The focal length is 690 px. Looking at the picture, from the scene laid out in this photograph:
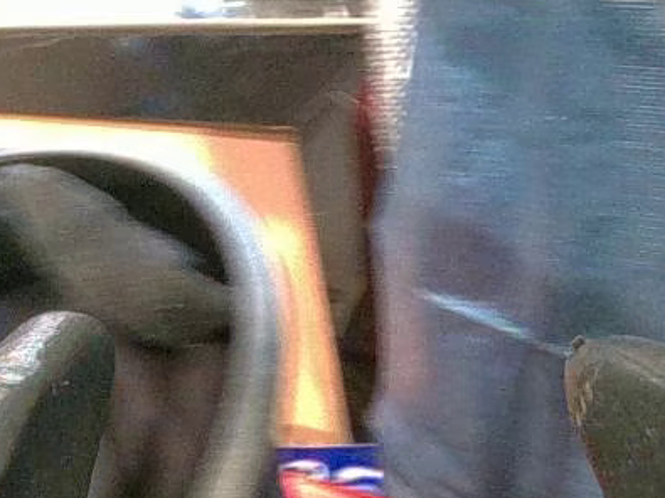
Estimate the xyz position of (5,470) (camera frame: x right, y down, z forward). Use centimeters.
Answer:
(-3.1, 2.1, 6.2)

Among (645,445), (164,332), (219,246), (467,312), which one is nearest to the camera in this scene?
(645,445)

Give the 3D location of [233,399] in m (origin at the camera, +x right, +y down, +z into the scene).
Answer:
(-0.024, 0.036, 0.159)

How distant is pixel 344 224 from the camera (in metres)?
0.632

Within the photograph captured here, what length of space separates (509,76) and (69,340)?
31.8 cm

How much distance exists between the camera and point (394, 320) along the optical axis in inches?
22.05

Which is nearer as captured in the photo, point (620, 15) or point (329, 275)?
point (620, 15)

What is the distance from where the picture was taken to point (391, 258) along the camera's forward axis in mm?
539

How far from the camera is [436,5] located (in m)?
0.370

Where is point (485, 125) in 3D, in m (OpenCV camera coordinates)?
(0.083, -0.067, 0.384)

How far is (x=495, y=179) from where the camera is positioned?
0.394m

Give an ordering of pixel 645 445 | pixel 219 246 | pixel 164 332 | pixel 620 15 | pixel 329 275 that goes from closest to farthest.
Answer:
pixel 645 445, pixel 164 332, pixel 219 246, pixel 620 15, pixel 329 275

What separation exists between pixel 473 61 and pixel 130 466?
0.956ft

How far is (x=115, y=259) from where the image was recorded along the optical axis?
17.9cm

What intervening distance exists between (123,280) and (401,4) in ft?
0.969

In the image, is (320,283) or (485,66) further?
(320,283)

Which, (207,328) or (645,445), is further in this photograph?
(207,328)

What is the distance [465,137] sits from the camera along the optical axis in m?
0.397

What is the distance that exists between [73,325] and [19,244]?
0.113 meters

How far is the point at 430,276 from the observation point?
470 mm

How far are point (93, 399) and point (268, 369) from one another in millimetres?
76

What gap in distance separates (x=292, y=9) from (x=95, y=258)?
434 mm

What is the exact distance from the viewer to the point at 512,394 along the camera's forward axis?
17.94 inches
